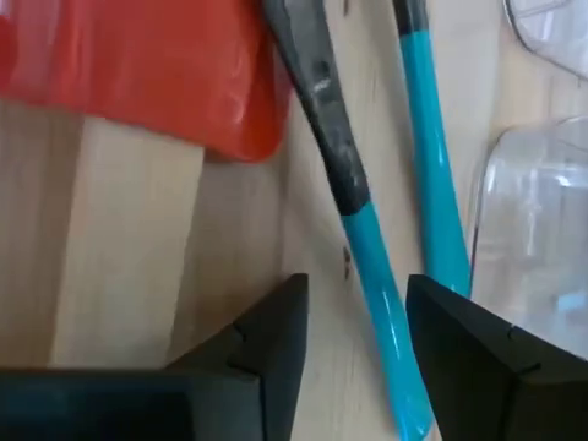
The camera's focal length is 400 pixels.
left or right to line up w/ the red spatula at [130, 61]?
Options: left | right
left
